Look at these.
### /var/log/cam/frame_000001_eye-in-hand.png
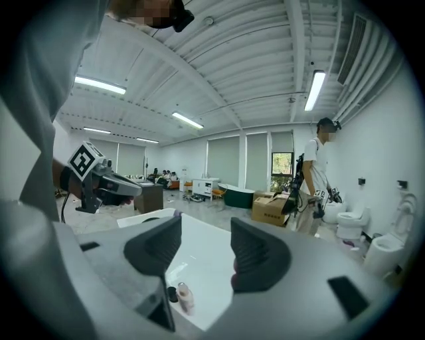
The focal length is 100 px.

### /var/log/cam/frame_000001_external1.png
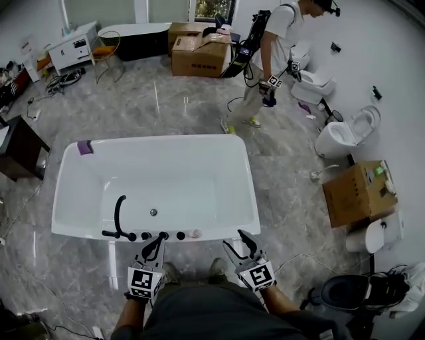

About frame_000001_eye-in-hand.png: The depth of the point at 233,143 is 3.80 meters.
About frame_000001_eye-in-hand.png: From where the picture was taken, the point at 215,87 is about 1.77 meters away.
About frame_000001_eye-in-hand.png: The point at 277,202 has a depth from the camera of 1.81 meters.
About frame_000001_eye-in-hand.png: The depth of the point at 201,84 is 1.51 meters.
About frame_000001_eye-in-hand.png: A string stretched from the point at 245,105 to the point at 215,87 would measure 1.00 meters.
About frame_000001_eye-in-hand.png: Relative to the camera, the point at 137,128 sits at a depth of 3.60 meters.
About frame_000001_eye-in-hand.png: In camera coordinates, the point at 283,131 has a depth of 2.85 meters.
